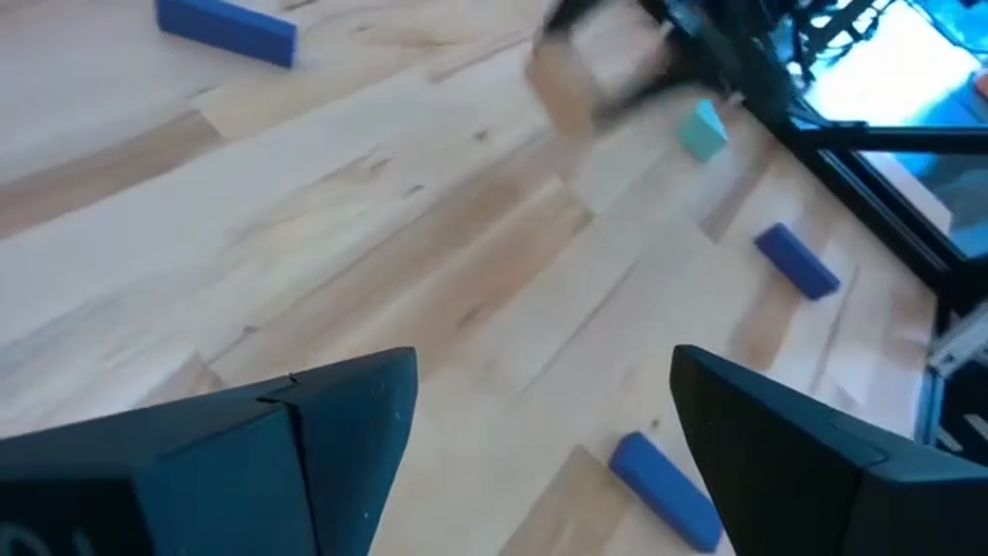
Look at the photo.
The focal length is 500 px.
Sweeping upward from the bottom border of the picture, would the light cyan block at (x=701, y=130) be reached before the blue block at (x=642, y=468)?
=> No
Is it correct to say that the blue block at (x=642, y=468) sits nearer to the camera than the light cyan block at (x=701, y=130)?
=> Yes
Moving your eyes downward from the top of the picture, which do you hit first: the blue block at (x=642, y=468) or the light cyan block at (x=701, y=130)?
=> The light cyan block
